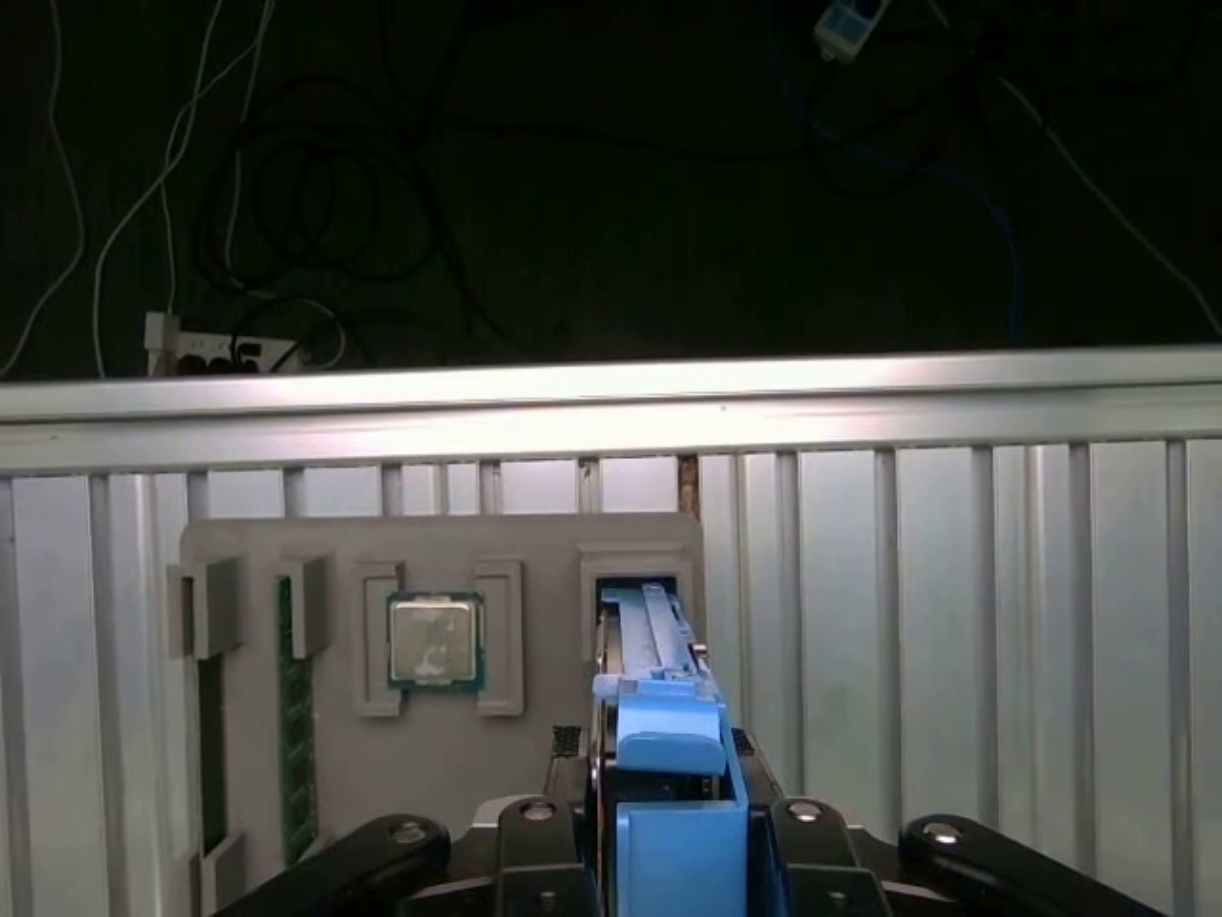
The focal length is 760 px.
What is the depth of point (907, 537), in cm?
30.7
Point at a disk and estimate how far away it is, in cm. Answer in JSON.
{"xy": [646, 660], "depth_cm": 18.1}
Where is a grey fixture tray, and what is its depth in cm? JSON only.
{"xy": [535, 556], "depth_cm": 29.6}
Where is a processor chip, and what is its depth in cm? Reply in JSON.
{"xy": [434, 639], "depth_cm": 28.6}
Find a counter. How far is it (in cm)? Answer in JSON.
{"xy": [917, 631], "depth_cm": 30.8}
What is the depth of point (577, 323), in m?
1.146
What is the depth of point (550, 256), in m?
1.144
